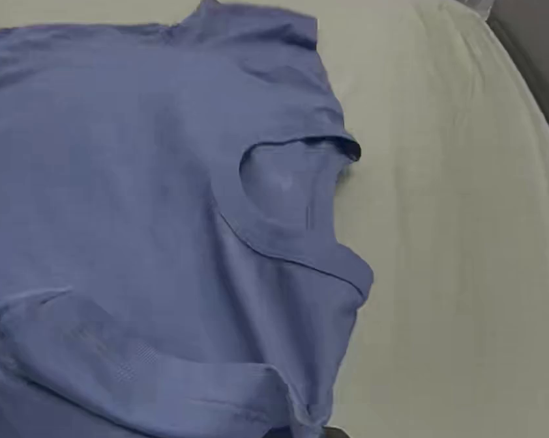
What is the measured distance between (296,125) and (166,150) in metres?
0.10

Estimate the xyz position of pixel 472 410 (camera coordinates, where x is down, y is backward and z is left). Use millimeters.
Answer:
(138, -221, -146)

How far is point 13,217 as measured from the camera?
20.1cm

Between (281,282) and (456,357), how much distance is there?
14.9cm

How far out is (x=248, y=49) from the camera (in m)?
0.40

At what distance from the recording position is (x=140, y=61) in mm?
323

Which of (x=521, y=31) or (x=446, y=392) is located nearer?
(x=446, y=392)

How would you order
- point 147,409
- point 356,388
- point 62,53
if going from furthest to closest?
point 62,53 → point 356,388 → point 147,409

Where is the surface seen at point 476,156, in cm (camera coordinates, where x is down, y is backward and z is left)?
(-8.4, -40.8, -24.3)

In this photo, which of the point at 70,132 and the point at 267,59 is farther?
the point at 267,59

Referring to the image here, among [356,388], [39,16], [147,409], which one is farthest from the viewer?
[39,16]

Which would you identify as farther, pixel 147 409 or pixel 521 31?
pixel 521 31

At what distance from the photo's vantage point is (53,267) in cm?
19.0

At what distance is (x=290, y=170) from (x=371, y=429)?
182 millimetres

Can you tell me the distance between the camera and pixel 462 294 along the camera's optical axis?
28.2 centimetres

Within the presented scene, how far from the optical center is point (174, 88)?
0.967ft

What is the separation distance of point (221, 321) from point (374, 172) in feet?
0.71

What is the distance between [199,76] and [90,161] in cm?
13.2

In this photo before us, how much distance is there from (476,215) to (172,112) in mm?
302

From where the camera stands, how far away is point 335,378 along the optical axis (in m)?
0.22

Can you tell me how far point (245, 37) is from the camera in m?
0.42

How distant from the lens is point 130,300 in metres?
0.18

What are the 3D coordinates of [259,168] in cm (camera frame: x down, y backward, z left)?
(-3.4, -24.8, 1.0)
